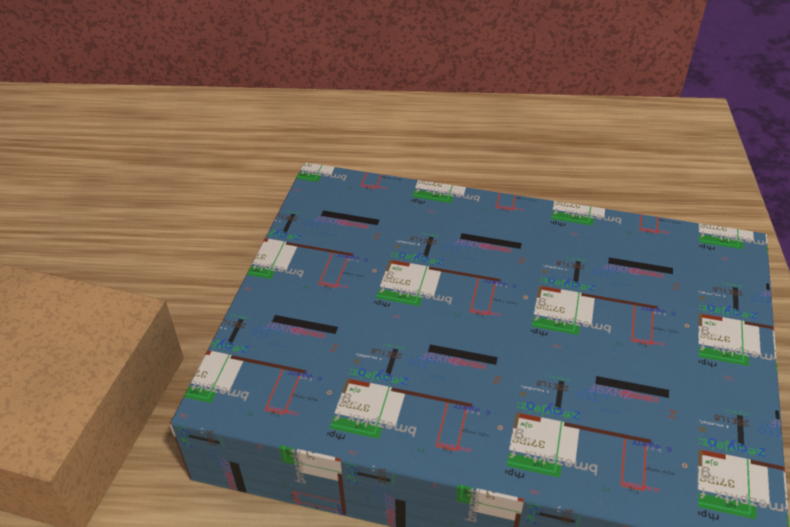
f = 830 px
is the camera less than 250 mm away from the point at (580, 133)
True or false?

false

How far off is the point at (629, 240) from whoever took this picture (mm)? A rough figure will do.

353 mm

Camera-wise, the point at (594, 30) or the point at (518, 391), which is closer?

the point at (518, 391)

The point at (427, 354) is how far from the camera (mm)? A rough figure will do.

313 mm

